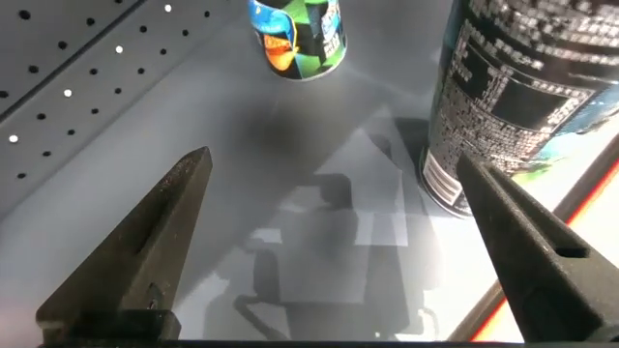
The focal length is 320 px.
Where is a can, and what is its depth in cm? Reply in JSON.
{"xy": [297, 24], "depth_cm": 19.7}
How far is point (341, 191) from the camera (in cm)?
20.7
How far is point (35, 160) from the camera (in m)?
0.25
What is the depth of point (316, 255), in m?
0.20
